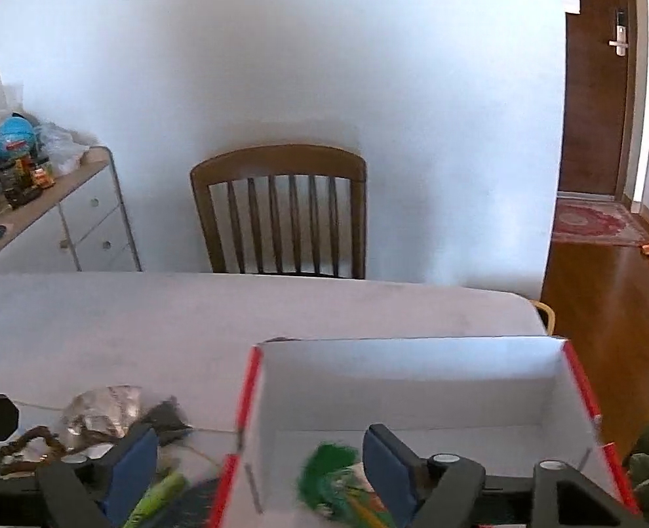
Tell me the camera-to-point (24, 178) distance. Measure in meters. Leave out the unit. 1.14
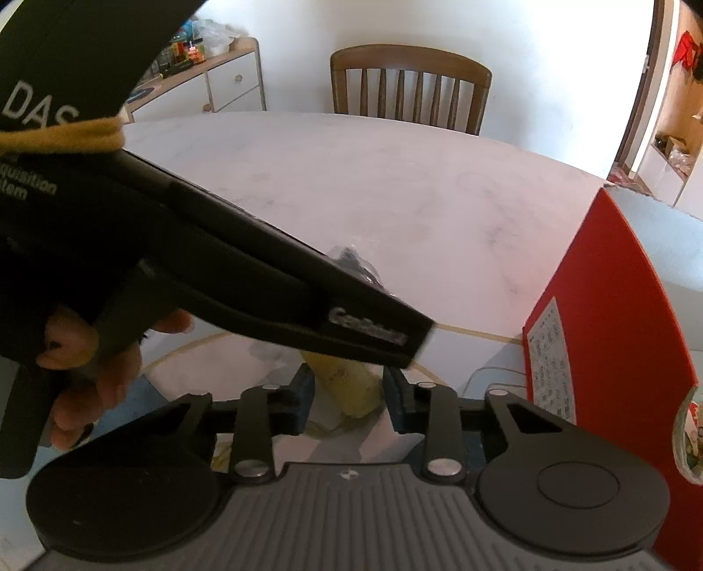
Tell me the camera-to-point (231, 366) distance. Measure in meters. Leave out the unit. 0.18
